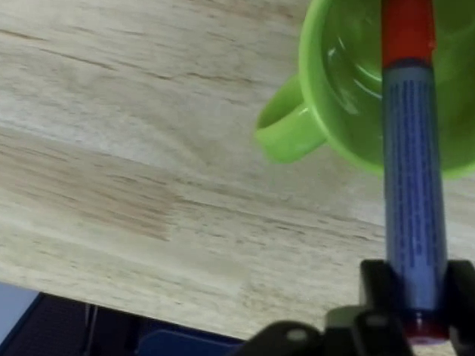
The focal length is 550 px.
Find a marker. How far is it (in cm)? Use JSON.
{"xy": [412, 164], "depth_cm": 17.4}
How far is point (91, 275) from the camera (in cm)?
37.3
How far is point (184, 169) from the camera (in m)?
0.320
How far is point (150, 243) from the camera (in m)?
0.354
